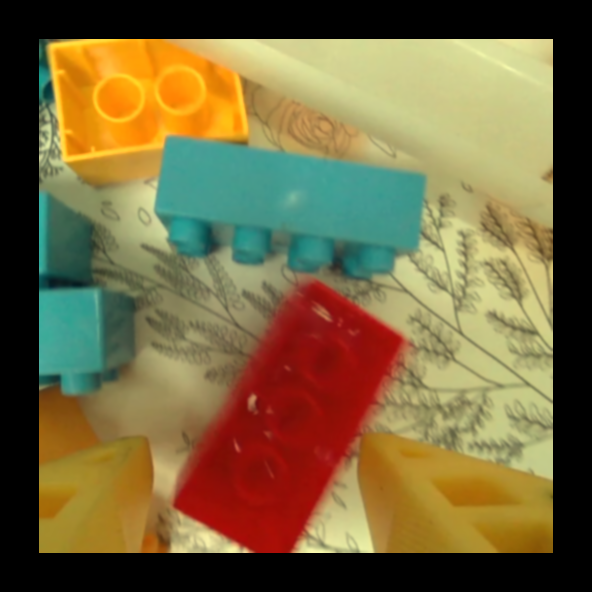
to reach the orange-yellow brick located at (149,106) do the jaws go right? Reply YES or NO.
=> NO
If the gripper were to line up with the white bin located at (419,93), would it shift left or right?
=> right
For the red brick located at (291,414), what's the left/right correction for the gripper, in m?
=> 0.008m to the right
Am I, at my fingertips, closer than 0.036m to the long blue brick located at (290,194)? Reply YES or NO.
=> NO
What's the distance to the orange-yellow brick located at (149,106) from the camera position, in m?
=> about 0.110m
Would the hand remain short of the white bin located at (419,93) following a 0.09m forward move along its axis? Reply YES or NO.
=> NO
